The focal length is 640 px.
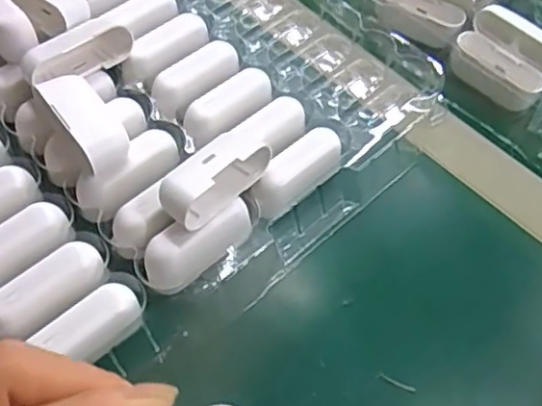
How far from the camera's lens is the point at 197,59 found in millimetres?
399

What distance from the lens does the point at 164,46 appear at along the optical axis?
40.2 cm

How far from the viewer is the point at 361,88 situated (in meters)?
0.428

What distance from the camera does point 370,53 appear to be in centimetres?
44.6

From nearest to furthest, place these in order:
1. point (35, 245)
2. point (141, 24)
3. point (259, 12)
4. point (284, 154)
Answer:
point (35, 245)
point (284, 154)
point (141, 24)
point (259, 12)

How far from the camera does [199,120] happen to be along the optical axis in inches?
14.78

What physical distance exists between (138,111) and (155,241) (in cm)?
9.0

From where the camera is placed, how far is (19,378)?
0.578 ft

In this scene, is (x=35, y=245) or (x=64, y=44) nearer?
(x=35, y=245)

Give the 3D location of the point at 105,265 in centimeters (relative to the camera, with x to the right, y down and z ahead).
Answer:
(-8.4, 3.1, 32.7)

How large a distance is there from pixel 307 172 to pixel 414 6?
0.576 ft

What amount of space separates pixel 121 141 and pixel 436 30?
0.236 m

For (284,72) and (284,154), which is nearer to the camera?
(284,154)

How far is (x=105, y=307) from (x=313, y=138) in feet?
0.490

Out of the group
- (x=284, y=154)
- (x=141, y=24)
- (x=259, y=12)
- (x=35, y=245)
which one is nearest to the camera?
(x=35, y=245)

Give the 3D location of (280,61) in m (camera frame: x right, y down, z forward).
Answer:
(0.007, -0.096, 0.433)

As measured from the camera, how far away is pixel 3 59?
389 mm

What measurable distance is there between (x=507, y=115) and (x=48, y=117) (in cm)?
29.5

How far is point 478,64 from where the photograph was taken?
1.381 ft

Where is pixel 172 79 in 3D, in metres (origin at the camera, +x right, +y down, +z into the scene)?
(-0.060, -0.075, 0.389)

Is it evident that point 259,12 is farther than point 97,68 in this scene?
Yes

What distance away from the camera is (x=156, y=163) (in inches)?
14.21

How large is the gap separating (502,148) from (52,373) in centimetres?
32.8
